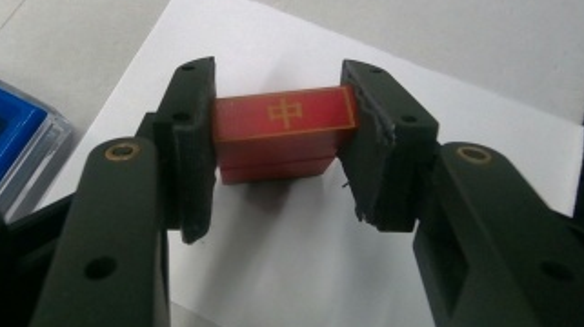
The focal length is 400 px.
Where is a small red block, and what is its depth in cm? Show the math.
Position in the image: (281, 131)
Endpoints: (216, 142), (355, 128)
Size in the image = √((355 − 216)² + (142 − 128)²) = 140 px
Physical size ≈ 3.5 cm
Distance from the camera = focal length × physical size / size in the image = 400 × 3.5 / 140 = 10.0 cm
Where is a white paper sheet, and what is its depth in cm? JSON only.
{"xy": [295, 277], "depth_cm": 11.5}
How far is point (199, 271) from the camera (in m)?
0.12
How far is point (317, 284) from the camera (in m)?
0.11
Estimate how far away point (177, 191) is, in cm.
8.4
